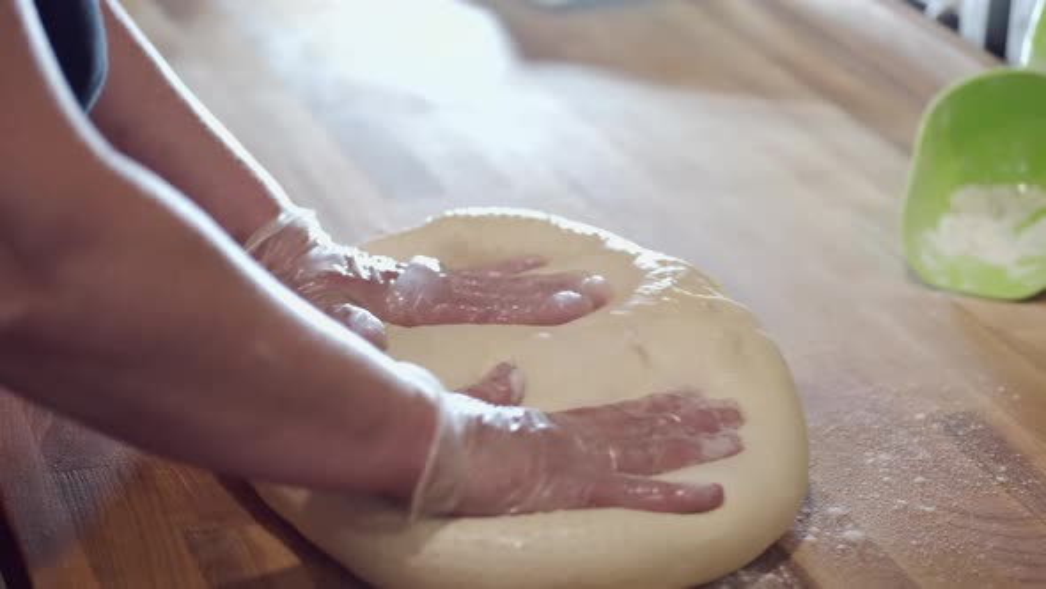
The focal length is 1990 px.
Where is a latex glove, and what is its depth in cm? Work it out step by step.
Position in the image: (417, 284)
Edge pixels: (247, 249), (605, 302)
Size in the image = √((605 − 247)² + (302 − 249)²) = 362 px
Real size ≈ 20.5 cm
Distance from the camera = focal length × real size / size in the image = 1990 × 20.5 / 362 = 112.7 cm
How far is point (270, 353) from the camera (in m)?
0.875
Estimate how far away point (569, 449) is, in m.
0.996
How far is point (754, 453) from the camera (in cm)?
103.7
